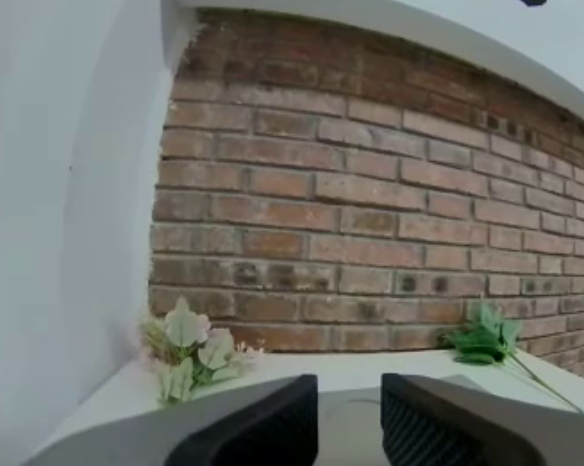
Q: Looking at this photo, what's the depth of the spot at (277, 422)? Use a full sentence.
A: The distance from the camera to the spot at (277, 422) is 7cm.
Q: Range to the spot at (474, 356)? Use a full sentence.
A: The spot at (474, 356) has a depth from the camera of 41cm.
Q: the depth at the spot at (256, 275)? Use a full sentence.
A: Along the camera's viewing axis, the spot at (256, 275) is 50cm out.
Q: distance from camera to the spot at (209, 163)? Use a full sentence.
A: From the look of it, the spot at (209, 163) is 50cm from the camera.
